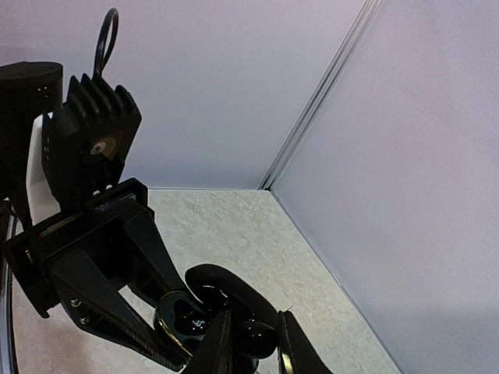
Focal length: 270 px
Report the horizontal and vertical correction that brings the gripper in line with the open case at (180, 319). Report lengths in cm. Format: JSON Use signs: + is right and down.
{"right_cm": -3.2, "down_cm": 1.1}
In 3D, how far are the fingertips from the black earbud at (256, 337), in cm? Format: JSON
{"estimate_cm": 0.8}
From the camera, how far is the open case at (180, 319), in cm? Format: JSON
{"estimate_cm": 10.5}
